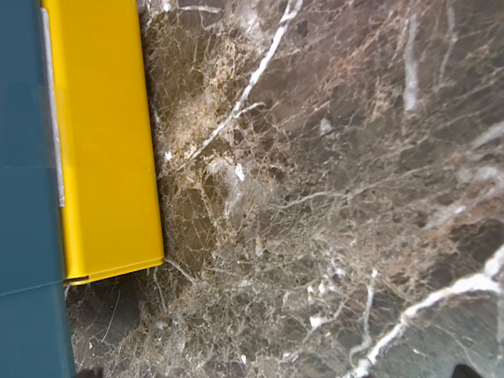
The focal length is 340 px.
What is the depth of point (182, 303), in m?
0.272
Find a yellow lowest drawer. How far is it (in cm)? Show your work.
Position in the image: (109, 194)
Opposite edges: (56, 122), (148, 112)
Apparent size = √((148 − 56)² + (122 − 112)²) = 93 px
Real size ≈ 6.9 cm
Depth = focal length × real size / apparent size = 340 × 6.9 / 93 = 25.2 cm
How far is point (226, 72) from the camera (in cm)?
23.7
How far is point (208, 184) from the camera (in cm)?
25.1
